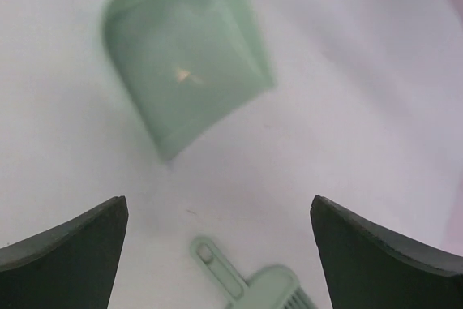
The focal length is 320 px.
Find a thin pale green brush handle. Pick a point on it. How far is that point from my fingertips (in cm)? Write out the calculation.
Where the fingertips would meet: at (218, 204), depth ≈ 14.9 cm
Thin pale green brush handle: at (205, 253), depth ≈ 29.5 cm
Ahead = object depth - fingertip depth = 29.5 - 14.9 = 14.6 cm
Right of the fingertips ≈ -1.3 cm
Down from the fingertips ≈ 6.2 cm
Distance = √(ahead² + right² + down²) = √(14.6² + (-1.3)² + 6.2²) = 15.9 cm
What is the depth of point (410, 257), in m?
0.08
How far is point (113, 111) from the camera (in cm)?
24.5
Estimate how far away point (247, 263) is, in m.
0.32
